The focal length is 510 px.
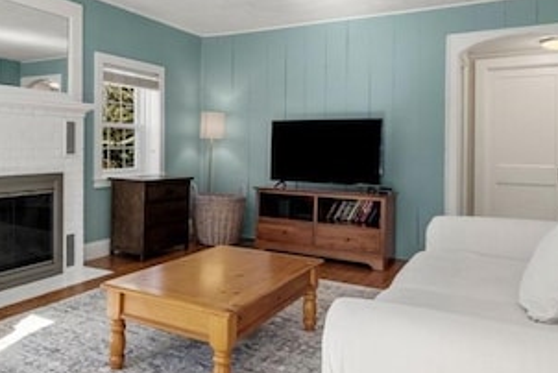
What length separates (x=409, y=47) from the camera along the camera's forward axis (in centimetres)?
512

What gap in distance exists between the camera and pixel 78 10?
4.01m

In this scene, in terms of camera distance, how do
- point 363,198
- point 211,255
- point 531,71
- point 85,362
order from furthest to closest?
point 531,71 > point 363,198 > point 211,255 > point 85,362

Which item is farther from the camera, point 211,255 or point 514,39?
point 514,39

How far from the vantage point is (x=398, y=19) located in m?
5.14

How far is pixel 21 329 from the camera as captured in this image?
2706 millimetres

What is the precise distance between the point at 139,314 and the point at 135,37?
3.34 m

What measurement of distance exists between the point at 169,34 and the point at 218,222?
6.93 feet

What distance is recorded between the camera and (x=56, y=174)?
147 inches

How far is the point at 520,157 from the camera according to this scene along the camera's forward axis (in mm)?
6152

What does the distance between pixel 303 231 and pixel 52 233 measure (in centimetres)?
237

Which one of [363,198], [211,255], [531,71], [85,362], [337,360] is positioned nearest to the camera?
[337,360]

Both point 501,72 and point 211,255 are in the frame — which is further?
point 501,72

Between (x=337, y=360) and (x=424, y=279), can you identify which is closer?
(x=337, y=360)

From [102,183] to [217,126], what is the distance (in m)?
1.55

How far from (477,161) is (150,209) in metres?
3.78

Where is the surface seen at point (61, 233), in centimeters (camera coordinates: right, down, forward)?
(-171, 38, 379)

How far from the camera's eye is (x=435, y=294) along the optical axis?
226cm

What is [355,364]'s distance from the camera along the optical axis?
1272 millimetres

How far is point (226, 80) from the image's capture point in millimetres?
5861

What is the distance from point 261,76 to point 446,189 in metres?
2.17

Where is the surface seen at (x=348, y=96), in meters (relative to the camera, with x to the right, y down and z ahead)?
(0.65, -0.93, 5.37)

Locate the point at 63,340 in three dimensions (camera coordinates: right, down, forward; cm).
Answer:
(-115, 83, 261)
